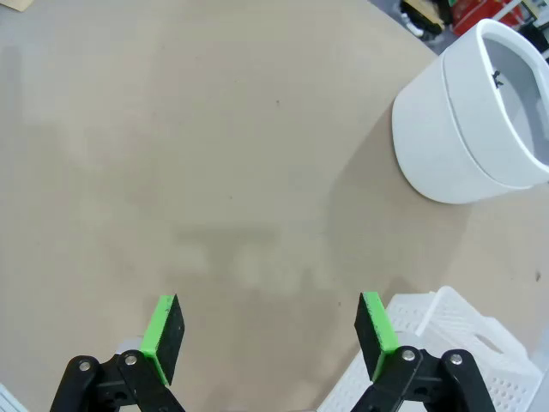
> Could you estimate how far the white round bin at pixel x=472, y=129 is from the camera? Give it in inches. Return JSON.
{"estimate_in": 7.2}
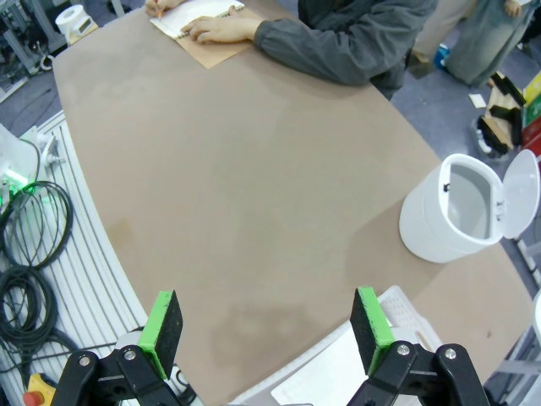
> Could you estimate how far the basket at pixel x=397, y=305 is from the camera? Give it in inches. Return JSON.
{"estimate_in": 15.1}
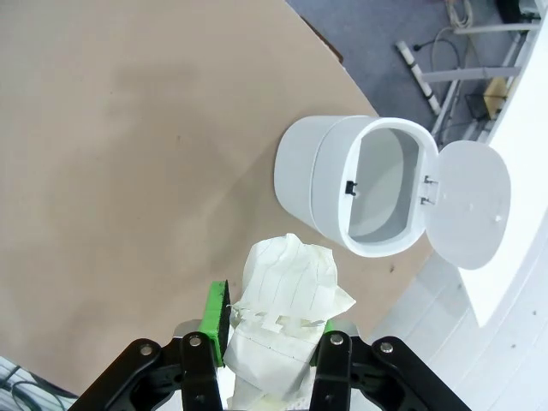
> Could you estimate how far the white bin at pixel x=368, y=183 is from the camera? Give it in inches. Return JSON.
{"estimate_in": 15.2}
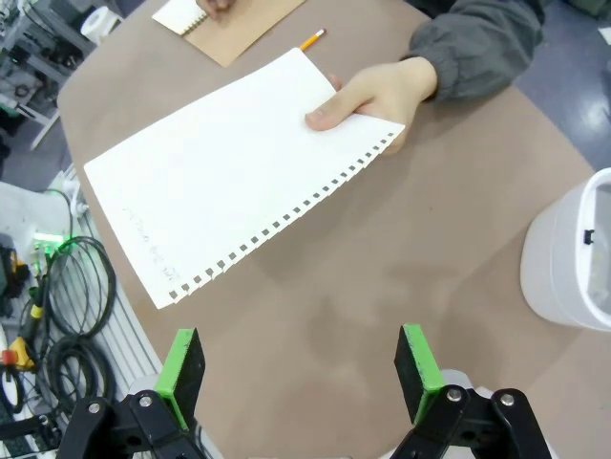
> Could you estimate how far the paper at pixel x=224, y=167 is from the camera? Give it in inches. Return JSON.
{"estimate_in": 9.3}
